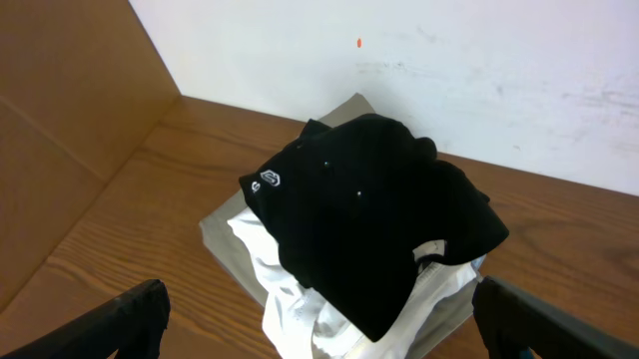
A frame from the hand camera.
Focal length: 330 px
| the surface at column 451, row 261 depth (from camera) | 30.3cm. |
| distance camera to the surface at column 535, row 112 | 39.7cm. |
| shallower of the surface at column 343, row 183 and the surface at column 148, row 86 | The surface at column 343, row 183. |
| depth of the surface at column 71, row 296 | 42.2cm. |
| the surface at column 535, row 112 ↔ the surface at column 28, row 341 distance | 68.6cm. |
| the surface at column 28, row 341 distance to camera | 39.5cm. |
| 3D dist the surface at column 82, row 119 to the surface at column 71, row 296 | 24.1cm. |
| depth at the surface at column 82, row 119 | 44.9cm. |
